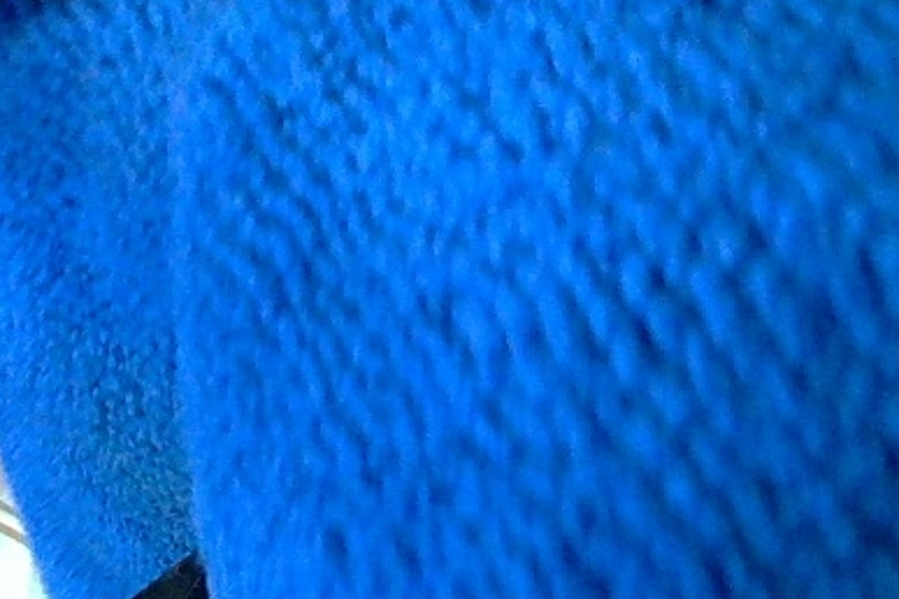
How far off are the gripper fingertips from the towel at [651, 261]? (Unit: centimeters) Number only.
5.3
